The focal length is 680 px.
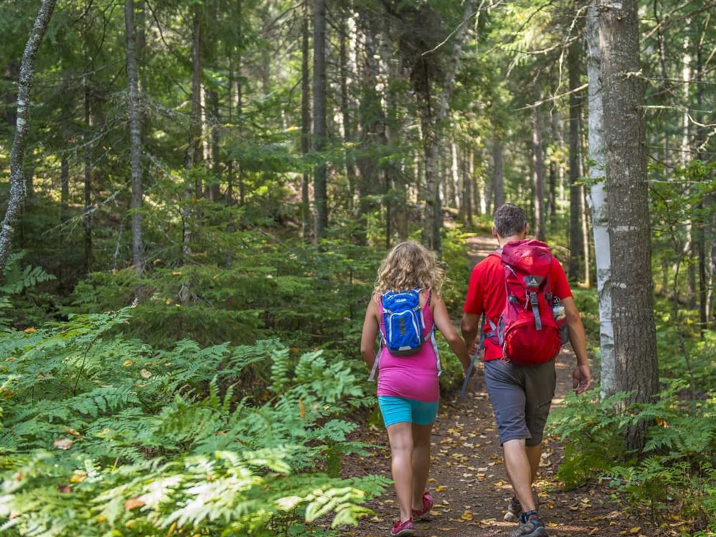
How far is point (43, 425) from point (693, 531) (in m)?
4.27

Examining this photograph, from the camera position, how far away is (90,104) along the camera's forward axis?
11.6 meters

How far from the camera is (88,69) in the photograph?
11.2 metres

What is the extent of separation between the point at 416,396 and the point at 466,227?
2826cm

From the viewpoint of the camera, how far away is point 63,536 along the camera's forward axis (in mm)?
2569

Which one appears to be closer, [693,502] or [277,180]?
[693,502]

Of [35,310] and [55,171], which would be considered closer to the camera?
[35,310]

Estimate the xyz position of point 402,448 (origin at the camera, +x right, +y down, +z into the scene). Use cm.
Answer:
(31, 126, 475)

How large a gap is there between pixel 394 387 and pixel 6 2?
8.79 m

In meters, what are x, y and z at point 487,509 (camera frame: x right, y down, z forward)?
(1.09, 2.03, 5.63)

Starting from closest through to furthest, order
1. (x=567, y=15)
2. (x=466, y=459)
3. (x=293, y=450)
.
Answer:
(x=293, y=450)
(x=466, y=459)
(x=567, y=15)

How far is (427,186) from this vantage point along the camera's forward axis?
15.6 meters

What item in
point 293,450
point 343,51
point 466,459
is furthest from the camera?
point 343,51

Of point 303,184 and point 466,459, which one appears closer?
point 466,459

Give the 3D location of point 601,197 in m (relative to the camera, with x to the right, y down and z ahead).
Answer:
(2.89, -0.84, 7.84)

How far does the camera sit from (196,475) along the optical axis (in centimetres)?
280

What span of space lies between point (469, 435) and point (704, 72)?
5.15m

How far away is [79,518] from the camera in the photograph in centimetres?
260

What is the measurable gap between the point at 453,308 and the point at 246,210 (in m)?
9.91

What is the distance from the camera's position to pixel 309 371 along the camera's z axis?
3078 mm

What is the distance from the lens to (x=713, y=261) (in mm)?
21024

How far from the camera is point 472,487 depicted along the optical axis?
21.3 feet

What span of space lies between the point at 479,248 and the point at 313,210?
1673 cm
